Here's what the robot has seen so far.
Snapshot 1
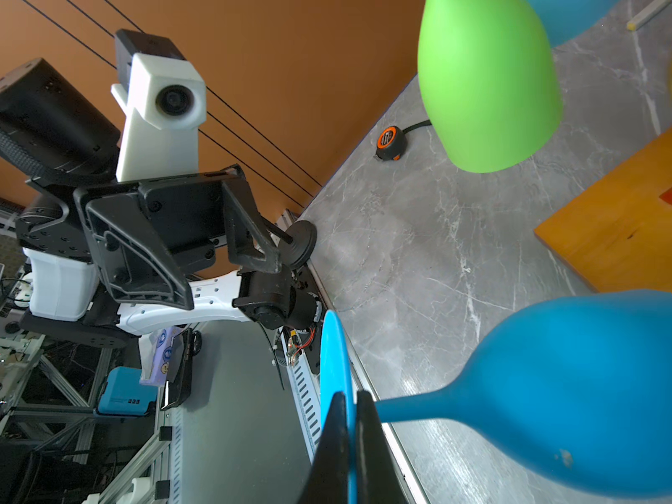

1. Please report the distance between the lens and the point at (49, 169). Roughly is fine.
22 cm
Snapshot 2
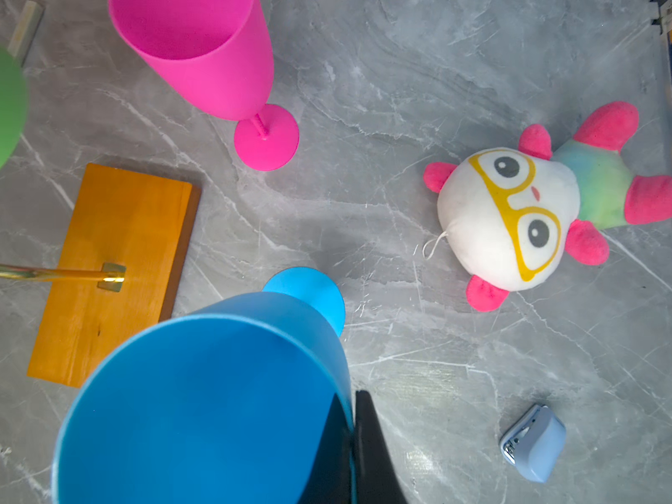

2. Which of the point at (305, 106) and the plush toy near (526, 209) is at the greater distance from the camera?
the point at (305, 106)
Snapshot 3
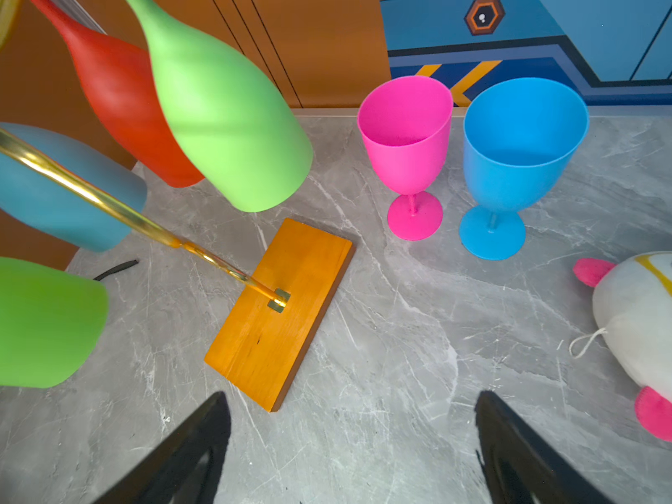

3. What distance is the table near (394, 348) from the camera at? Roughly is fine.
33 cm
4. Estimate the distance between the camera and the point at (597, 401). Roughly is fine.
25 cm
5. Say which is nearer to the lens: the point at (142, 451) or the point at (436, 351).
the point at (436, 351)
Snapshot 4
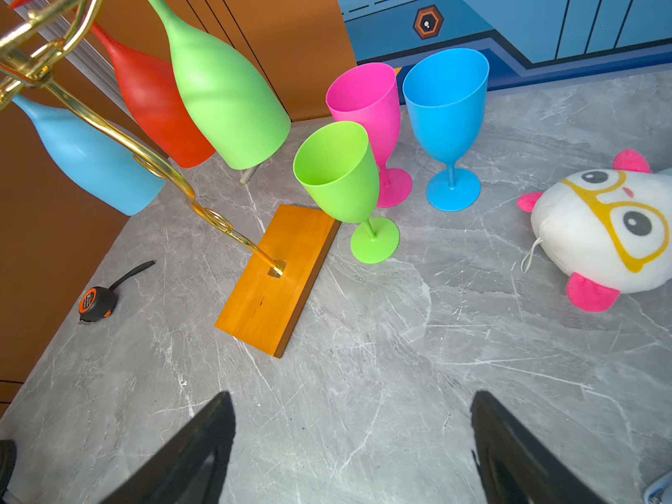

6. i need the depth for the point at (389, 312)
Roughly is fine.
36 cm
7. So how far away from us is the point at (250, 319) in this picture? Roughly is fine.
41 cm
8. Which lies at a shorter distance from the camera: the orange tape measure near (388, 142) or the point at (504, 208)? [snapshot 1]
the point at (504, 208)
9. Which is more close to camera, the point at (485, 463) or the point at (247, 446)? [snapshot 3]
the point at (485, 463)
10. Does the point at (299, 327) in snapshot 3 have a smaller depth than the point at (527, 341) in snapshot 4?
no
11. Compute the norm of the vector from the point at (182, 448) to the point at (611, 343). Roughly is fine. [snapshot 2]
38 cm
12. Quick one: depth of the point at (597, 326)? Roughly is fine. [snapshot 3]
27 cm
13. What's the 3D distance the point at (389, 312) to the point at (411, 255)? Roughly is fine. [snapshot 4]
8 cm
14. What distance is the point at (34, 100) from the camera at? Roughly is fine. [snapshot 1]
19 cm
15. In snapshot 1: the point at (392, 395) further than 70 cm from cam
no
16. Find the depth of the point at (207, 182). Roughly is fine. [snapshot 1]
21 cm
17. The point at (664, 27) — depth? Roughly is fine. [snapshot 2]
31 cm
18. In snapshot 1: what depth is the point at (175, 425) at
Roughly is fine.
69 cm
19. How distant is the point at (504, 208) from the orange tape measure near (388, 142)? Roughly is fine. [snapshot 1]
25 cm
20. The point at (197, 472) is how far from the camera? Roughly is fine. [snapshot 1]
57 cm
